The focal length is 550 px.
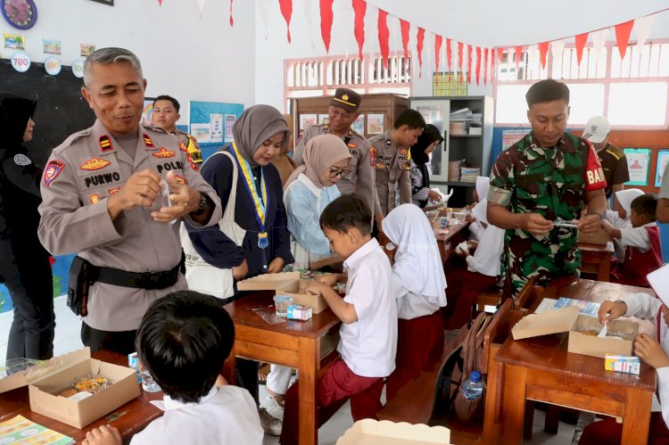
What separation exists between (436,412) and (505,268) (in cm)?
86

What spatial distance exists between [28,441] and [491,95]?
738 centimetres

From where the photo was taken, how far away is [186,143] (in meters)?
2.26

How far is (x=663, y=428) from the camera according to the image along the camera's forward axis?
6.38ft

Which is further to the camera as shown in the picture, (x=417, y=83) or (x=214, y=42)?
(x=417, y=83)

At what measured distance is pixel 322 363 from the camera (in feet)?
8.06

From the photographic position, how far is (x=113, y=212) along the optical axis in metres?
1.49

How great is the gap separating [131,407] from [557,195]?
2.03 metres

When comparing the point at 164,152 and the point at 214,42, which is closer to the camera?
the point at 164,152

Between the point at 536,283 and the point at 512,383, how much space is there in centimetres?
95

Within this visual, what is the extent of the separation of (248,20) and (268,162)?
5163 millimetres

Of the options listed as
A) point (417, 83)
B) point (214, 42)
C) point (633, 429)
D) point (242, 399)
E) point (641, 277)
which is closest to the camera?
point (242, 399)

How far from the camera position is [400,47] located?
8297 millimetres

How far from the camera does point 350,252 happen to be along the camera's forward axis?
2416 mm

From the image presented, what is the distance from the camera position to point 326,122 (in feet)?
14.6

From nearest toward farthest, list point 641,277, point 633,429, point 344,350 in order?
point 633,429, point 344,350, point 641,277

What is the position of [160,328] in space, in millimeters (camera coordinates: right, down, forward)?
(-395, 240, 1237)

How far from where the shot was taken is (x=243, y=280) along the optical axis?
8.27ft

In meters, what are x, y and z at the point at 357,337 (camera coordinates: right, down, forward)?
(0.10, 0.49, 2.35)

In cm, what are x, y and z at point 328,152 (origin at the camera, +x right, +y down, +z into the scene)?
(-3, -41, 317)

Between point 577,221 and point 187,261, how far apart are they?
5.96 feet

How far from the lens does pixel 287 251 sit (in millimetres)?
2771

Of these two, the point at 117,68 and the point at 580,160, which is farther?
the point at 580,160
